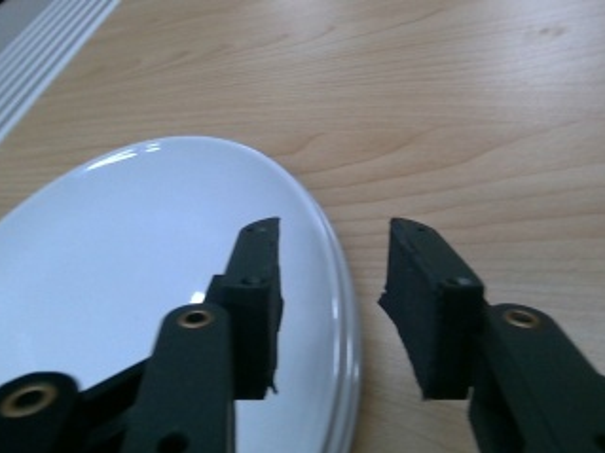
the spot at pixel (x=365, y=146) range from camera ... 19.5 centimetres
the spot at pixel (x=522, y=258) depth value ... 14.1 centimetres
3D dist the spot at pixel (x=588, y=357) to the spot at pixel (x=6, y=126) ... 42.7 centimetres
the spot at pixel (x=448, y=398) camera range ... 7.8 centimetres
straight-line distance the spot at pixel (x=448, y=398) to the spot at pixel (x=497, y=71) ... 16.9 centimetres
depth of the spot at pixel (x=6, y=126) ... 35.0 centimetres
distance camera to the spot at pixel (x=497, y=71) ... 19.3 centimetres
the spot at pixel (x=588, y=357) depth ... 11.9 centimetres
